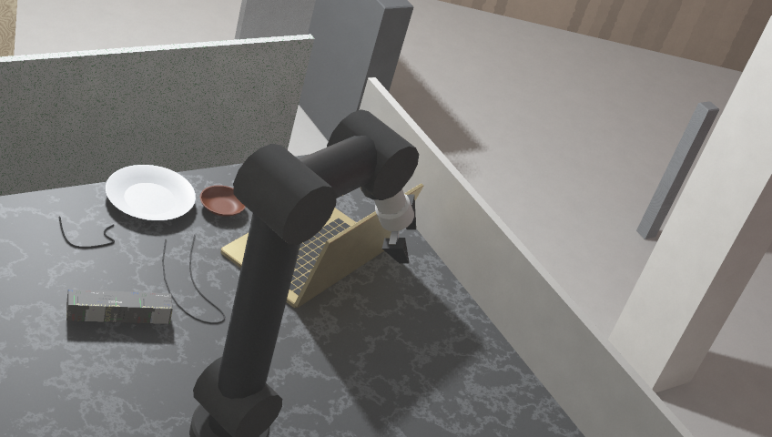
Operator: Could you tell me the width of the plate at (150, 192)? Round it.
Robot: 0.2 meters.
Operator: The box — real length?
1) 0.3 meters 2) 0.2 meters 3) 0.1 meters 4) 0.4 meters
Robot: 2) 0.2 meters
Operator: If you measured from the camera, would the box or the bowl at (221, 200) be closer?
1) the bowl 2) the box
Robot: 2) the box
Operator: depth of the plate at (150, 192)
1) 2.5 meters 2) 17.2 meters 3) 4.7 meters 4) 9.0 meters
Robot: 1) 2.5 meters
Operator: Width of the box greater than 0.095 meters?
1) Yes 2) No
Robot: 2) No
